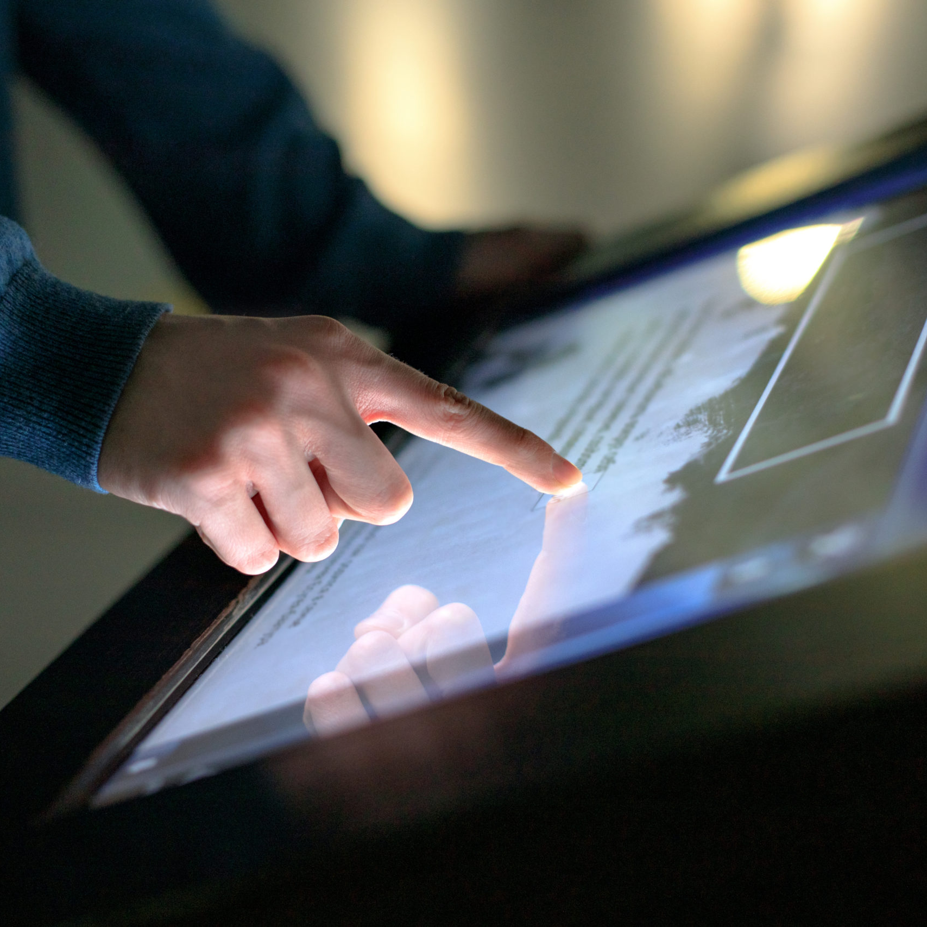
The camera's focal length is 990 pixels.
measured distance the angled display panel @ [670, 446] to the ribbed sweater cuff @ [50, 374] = 9.1 inches.
